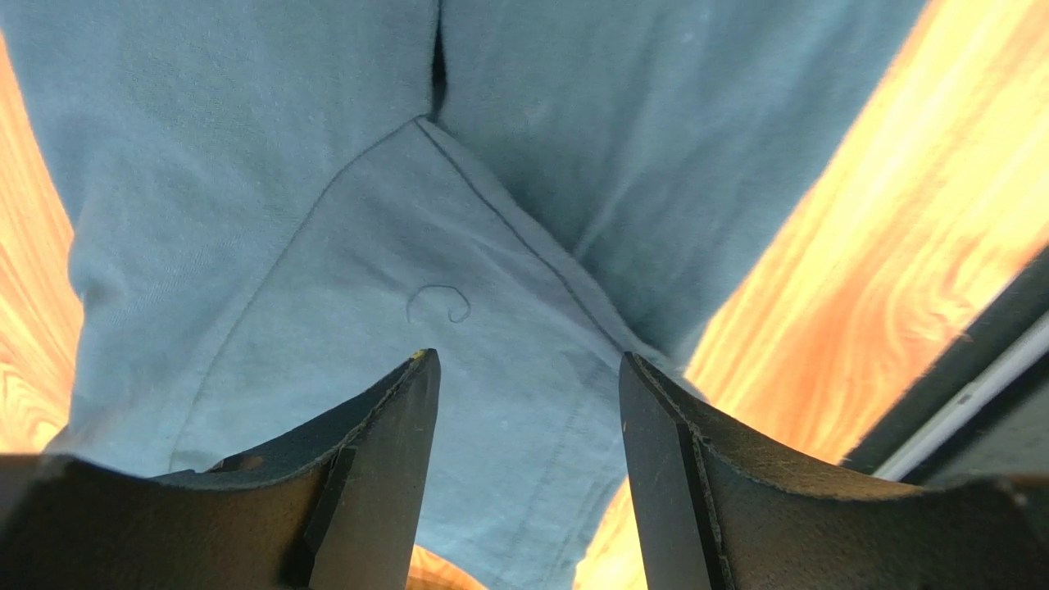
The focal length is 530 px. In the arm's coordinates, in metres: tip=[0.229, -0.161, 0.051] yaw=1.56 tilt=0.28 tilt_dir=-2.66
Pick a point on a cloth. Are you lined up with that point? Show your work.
Cloth: at (337, 220)
Going straight down, the gripper lands at: (544, 296)
Error right in the picture ≈ -0.066 m
Error up in the picture ≈ 0.024 m
Picture right, in the arm's axes = (cos(yaw), sin(yaw)) = (cos(1.56), sin(1.56)) = (0.011, 1.000)
Picture up, in the arm's axes = (-sin(yaw), cos(yaw)) = (-1.000, 0.011)
Move = error right * picture right + error up * picture up = -0.066 * (0.011, 1.000) + 0.024 * (-1.000, 0.011) = (-0.025, -0.066) m
Goal = tip + move = (0.229, -0.161) + (-0.025, -0.066) = (0.204, -0.227) m
Distance to move = sqrt((-0.025)^2 + (-0.066)^2) = 0.071 m
Lined up (within 0.02 m)? 0.071 >= 0.02, so no
